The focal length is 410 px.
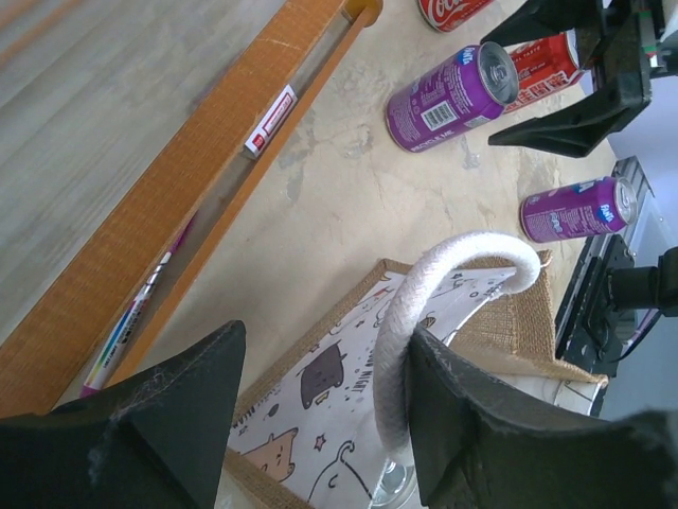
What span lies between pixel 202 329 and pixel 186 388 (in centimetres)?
21.6

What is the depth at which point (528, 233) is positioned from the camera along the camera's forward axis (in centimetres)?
53.1

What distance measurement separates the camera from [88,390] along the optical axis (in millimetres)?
241

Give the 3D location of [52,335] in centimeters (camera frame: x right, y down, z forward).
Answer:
(-8.1, 2.2, 11.4)

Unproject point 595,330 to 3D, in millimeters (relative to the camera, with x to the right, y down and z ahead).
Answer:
(365, 105, 593)

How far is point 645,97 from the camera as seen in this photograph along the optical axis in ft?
0.827

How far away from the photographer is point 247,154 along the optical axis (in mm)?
316

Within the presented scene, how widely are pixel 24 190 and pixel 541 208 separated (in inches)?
20.03

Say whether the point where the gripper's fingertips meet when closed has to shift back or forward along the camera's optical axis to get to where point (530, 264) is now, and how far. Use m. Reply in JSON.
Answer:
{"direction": "forward", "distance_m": 0.027}

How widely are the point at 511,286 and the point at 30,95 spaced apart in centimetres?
30.9

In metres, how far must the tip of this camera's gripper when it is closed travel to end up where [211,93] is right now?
0.095

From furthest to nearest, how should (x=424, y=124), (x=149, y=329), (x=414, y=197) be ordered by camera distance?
(x=414, y=197) > (x=424, y=124) > (x=149, y=329)

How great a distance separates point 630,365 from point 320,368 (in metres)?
0.622

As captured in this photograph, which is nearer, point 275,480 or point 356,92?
point 275,480

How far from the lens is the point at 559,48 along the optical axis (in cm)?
42.5

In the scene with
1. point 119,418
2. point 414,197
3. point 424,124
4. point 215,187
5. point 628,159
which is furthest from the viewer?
point 628,159

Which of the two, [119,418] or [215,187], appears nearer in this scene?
[119,418]

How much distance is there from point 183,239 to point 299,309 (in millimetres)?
106

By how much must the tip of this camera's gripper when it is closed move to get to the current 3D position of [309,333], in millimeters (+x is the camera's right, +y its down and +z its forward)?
(-20, 36, 188)

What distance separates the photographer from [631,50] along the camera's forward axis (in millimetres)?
263

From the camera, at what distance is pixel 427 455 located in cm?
9.9

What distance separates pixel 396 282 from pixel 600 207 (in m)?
0.265

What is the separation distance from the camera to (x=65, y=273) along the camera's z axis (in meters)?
0.118

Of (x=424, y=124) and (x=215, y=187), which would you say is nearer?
(x=215, y=187)

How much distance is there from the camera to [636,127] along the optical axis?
72.8cm

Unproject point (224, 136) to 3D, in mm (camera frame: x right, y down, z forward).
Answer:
(-44, -44, 149)

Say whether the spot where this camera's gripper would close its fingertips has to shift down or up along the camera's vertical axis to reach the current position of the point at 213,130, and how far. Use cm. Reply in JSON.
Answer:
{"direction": "up", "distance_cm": 7.1}
